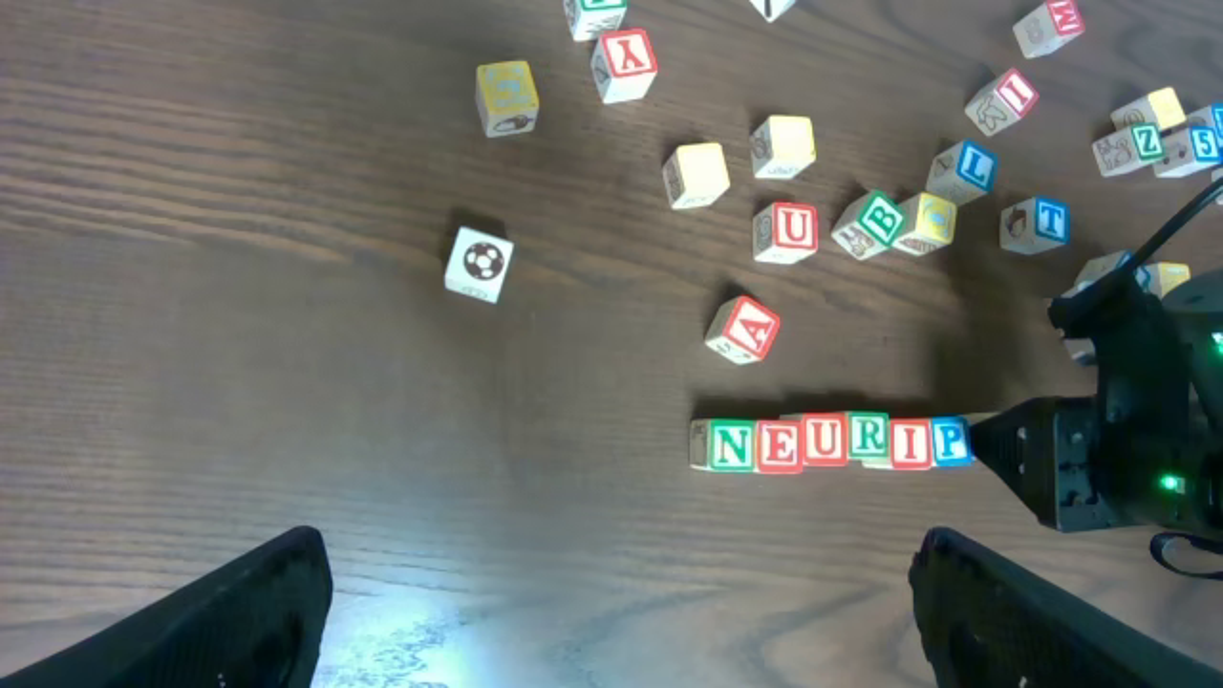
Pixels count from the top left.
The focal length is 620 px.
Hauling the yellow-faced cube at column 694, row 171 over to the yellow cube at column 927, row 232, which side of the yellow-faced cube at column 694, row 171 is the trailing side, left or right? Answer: left
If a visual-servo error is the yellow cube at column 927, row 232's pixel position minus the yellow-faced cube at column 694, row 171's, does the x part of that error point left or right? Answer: right
